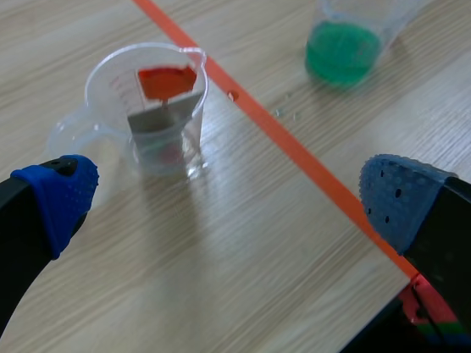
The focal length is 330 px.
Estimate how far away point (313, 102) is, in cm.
34.1
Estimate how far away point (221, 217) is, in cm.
28.2
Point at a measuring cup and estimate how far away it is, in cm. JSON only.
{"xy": [368, 1], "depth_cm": 33.8}
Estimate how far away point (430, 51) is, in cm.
37.5
